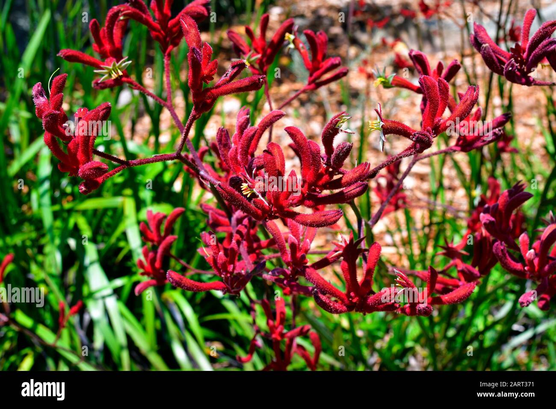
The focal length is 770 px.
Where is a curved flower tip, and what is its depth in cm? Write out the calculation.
Position in the image: (193, 283)
Edges: (166, 277), (226, 290)
Apparent span = sqrt((226 - 166)^2 + (290 - 277)^2) = 61 px
Physical span: about 3.6 cm
Distance from the camera = focal length * physical span / apparent span = 770 * 3.6 / 61 = 45.4 cm
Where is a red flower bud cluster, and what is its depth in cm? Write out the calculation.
Position in the image: (70, 136)
Edges: (39, 83), (96, 187)
Apparent span = sqrt((96 - 39)^2 + (187 - 83)^2) = 119 px
Physical span: about 6.3 cm
Distance from the camera = focal length * physical span / apparent span = 770 * 6.3 / 119 = 40.8 cm
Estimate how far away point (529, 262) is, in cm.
45.6
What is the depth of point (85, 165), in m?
0.40
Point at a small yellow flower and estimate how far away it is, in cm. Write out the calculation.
Position in the image: (113, 69)
Edges: (97, 73), (131, 62)
Apparent span = sqrt((131 - 97)^2 + (73 - 62)^2) = 36 px
Physical span: about 2.1 cm
Distance from the camera = focal length * physical span / apparent span = 770 * 2.1 / 36 = 44.9 cm
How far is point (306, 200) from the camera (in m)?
0.41
